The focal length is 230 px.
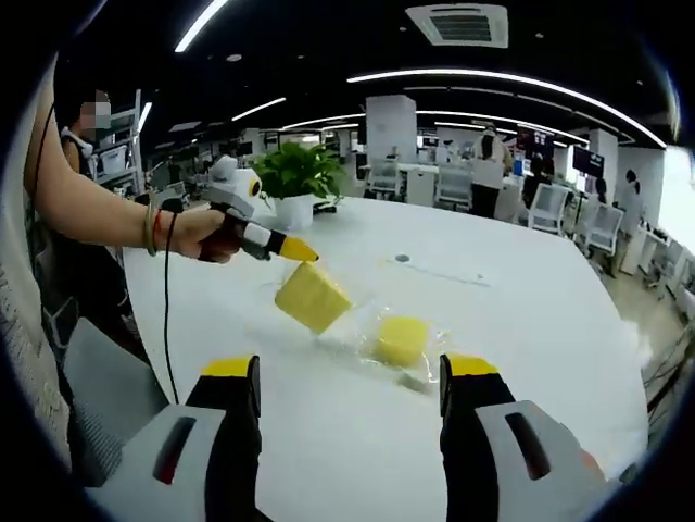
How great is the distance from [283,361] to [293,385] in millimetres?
50

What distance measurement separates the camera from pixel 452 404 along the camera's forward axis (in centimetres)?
6.4

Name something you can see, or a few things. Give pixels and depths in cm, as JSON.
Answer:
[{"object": "potted plant", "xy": [294, 174], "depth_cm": 73.7}, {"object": "larger block", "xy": [313, 297], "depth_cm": 29.9}, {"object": "smaller block", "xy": [401, 338], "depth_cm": 31.2}, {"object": "large white table", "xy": [521, 327], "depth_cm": 33.5}]

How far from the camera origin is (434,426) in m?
0.21

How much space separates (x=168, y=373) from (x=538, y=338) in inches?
26.01

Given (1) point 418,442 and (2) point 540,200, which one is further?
(2) point 540,200

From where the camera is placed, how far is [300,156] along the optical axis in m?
0.73

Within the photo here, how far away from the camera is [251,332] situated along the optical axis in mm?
378

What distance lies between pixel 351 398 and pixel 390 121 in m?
6.00

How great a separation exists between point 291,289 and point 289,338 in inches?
4.88

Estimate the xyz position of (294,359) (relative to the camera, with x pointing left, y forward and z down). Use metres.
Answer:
(0.084, 0.327, 0.158)

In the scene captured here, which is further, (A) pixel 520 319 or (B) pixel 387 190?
(B) pixel 387 190

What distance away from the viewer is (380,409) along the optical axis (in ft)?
0.80

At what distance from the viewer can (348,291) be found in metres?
0.49

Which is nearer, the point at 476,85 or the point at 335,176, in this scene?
the point at 335,176

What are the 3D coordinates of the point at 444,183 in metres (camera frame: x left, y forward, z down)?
(-1.313, 2.837, -1.020)

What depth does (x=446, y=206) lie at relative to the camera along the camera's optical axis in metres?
2.92

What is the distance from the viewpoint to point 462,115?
4.94 meters
